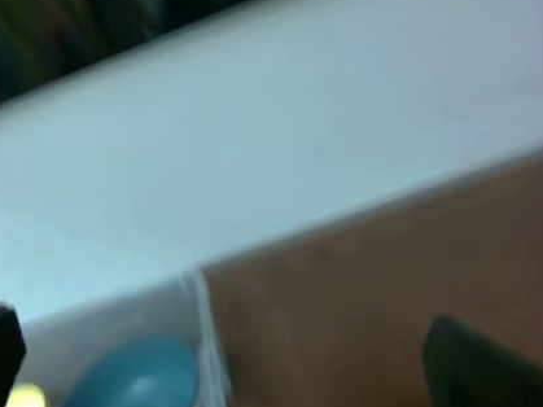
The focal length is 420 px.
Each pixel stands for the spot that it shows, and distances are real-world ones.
(1) Give me the direct distance from pixel (213, 274) to pixel (276, 213). A rough figure will do.
Solution: approximately 0.16 m
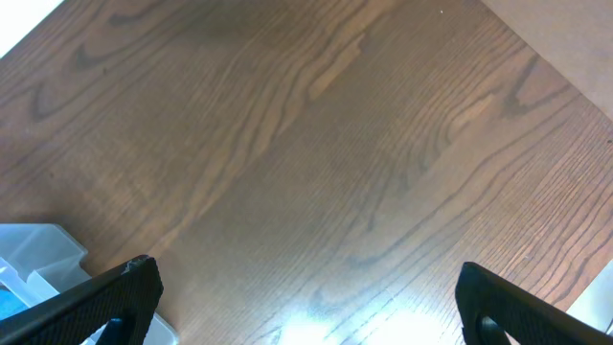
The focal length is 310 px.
(2) Give me the direct distance from pixel (211, 260) to pixel (482, 135). A rough figure will do.
Solution: approximately 0.41 m
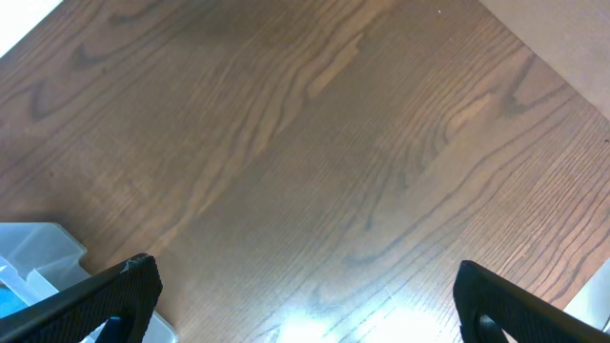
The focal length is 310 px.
(3) Give me the direct distance from pixel (92, 224) to pixel (68, 184). A rough figure will do.
Solution: approximately 0.06 m
